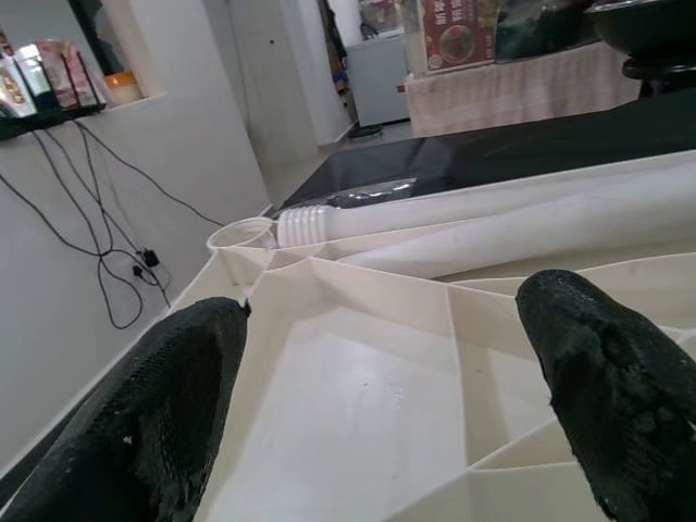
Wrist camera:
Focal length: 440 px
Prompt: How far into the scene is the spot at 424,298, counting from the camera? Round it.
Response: The spot at 424,298 has a depth from the camera of 20 centimeters.

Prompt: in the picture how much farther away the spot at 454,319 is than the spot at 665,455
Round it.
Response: The camera's distance to the spot at 454,319 is greater than its distance to the spot at 665,455 by 13 centimeters.

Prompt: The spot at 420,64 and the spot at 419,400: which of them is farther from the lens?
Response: Of the spot at 420,64 and the spot at 419,400, the camera is farther from the spot at 420,64.

